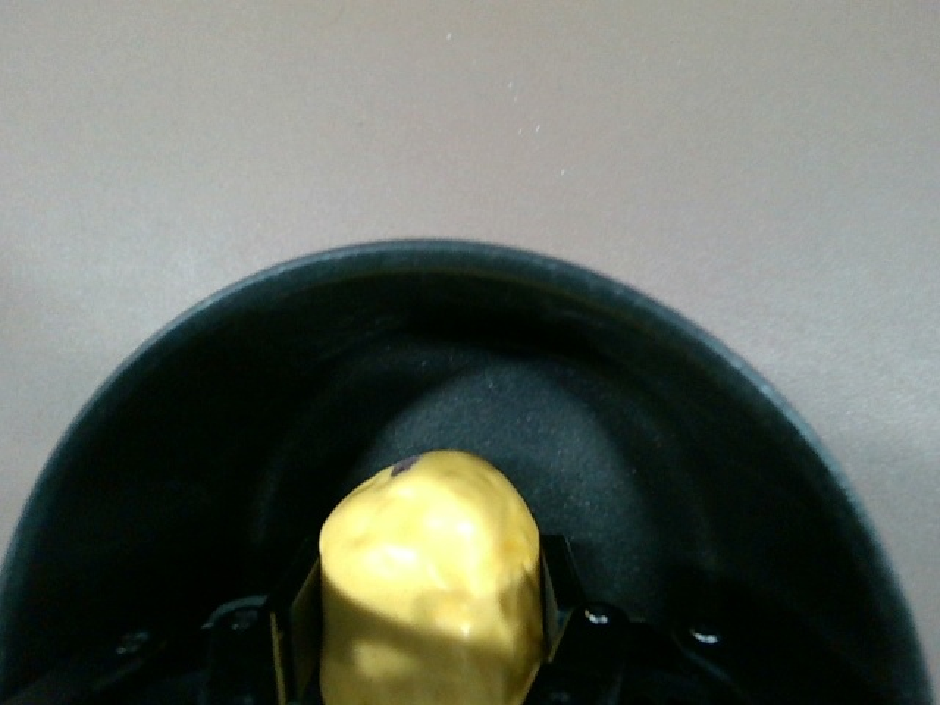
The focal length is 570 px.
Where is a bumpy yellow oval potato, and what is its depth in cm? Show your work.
Pixel: (429, 580)
Edge pixels: (321, 581), (540, 576)
Span in pixels = sqrt((540 - 321)^2 + (581 - 576)^2) = 219 px
Real span ≈ 5.4 cm
Depth = focal length * real span / span in pixels = 570 * 5.4 / 219 = 14.1 cm
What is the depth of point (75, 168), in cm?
21.7
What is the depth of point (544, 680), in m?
0.09
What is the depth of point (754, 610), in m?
0.15
